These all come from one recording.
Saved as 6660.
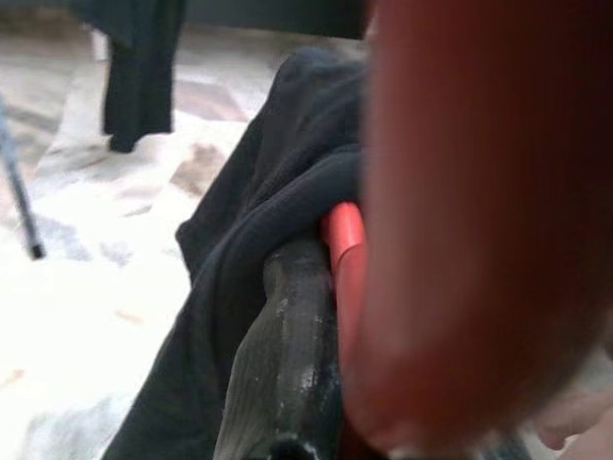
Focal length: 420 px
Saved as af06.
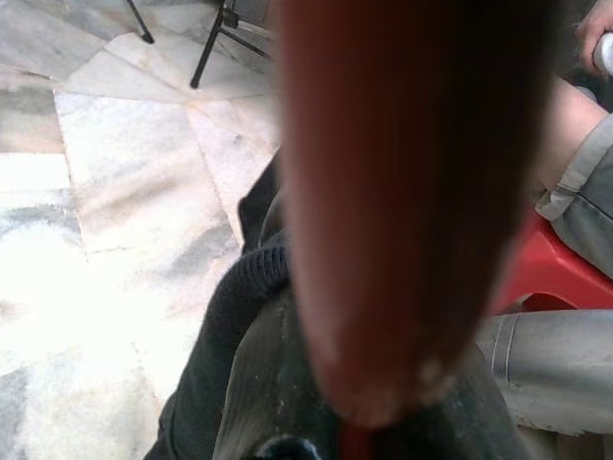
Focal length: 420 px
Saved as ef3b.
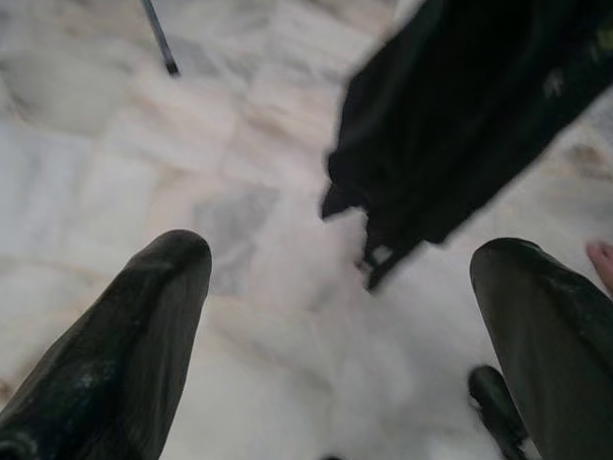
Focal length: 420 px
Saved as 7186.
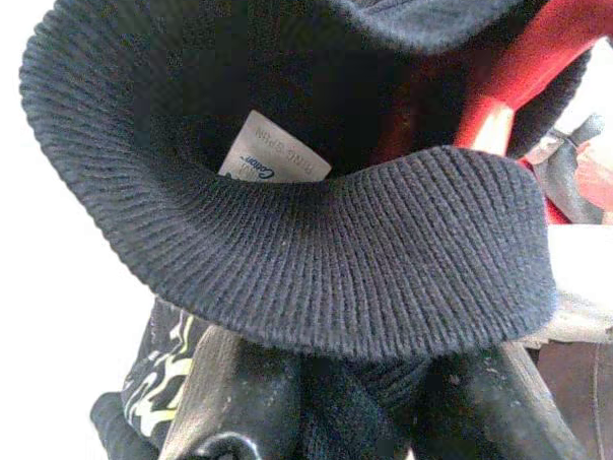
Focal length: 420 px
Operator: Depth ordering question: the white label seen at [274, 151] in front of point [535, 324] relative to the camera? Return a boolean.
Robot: false
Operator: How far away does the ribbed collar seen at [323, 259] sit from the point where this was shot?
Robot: 6.0 centimeters
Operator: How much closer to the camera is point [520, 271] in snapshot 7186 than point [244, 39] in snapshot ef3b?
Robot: 90.2 centimeters
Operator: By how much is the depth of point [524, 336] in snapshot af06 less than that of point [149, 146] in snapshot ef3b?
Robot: 50.4 centimeters
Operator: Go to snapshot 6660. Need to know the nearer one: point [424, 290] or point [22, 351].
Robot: point [424, 290]
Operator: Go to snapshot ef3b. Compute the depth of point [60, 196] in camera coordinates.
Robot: 80.2 centimeters
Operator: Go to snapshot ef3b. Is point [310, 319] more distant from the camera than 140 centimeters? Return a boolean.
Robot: false
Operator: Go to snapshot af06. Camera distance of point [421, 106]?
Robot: 5.0 centimeters
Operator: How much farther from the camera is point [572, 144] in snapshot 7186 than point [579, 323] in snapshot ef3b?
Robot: 46.5 centimeters
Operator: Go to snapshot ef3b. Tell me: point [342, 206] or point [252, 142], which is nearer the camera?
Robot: point [342, 206]
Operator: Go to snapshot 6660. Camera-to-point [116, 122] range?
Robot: 99.4 centimeters
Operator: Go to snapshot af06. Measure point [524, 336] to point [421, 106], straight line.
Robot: 34.7 centimeters
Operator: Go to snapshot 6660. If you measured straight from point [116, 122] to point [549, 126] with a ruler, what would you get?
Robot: 108.6 centimeters
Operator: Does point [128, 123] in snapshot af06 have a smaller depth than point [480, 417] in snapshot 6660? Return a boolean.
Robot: false
